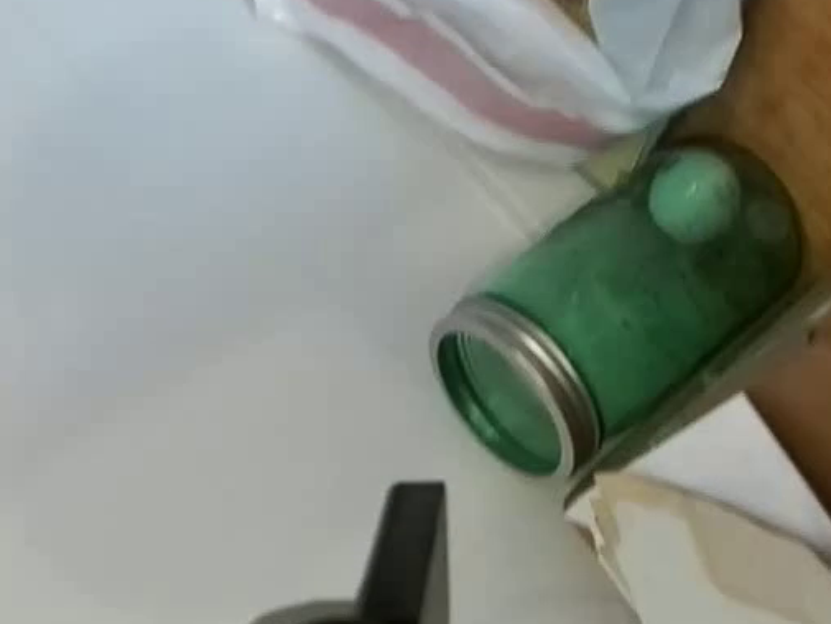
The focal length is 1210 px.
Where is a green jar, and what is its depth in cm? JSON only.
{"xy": [608, 315], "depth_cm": 52.8}
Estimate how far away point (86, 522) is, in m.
0.52
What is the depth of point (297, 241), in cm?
60.4
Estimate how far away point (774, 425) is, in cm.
38.1
